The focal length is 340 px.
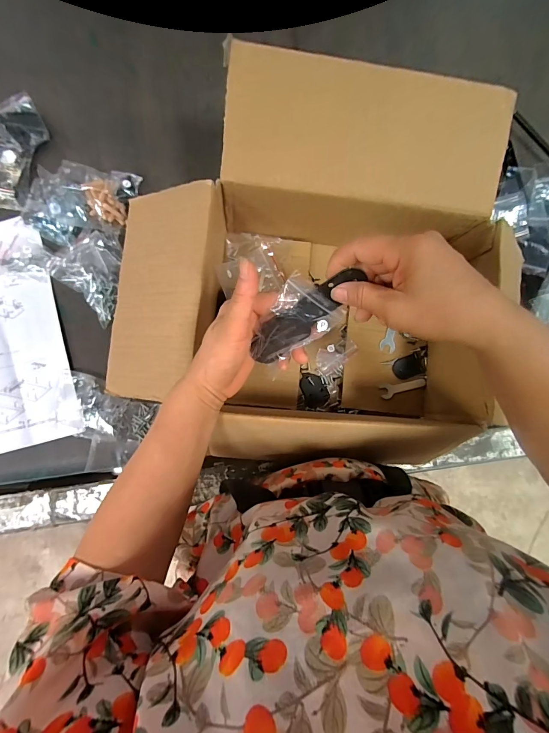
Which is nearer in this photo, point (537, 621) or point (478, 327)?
point (537, 621)

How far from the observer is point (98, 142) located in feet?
1.565

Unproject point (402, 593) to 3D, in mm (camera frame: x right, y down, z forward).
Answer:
(71, 125, 185)

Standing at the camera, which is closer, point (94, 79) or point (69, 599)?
point (69, 599)

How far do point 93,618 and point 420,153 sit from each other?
19.21 inches

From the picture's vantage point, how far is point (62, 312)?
0.444 meters

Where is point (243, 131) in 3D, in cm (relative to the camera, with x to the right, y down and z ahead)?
(-3.1, -24.0, 34.3)

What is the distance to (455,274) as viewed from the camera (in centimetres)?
21.5

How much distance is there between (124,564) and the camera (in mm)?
254

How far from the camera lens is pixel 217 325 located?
276 mm

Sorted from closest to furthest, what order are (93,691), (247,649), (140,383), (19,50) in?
(247,649) → (93,691) → (140,383) → (19,50)

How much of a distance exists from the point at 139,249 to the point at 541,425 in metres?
0.410

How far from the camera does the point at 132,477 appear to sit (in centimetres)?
27.7

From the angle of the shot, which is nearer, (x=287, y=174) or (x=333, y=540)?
(x=333, y=540)

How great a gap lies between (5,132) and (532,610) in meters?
0.684

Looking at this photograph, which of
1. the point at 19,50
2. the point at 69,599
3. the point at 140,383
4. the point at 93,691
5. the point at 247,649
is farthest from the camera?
the point at 19,50

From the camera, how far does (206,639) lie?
0.180 meters

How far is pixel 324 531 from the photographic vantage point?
0.780 feet

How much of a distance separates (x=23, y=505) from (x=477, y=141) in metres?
0.681

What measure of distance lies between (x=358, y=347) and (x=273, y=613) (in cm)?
35.0

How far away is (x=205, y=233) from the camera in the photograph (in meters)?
0.342

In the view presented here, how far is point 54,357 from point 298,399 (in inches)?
12.83

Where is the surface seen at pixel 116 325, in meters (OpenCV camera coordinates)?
(-0.181, -0.047, 0.386)
